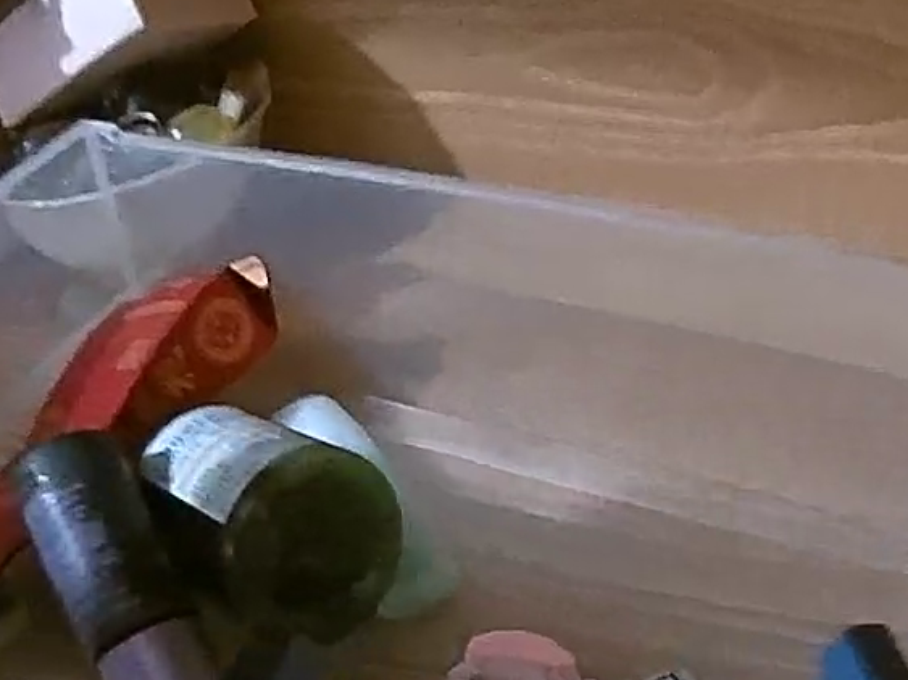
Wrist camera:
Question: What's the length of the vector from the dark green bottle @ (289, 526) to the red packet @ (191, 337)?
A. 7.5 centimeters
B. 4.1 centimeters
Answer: A

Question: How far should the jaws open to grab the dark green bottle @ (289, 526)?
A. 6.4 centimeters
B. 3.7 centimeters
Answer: B

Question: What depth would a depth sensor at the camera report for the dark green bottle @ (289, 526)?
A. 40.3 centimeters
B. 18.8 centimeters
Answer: B

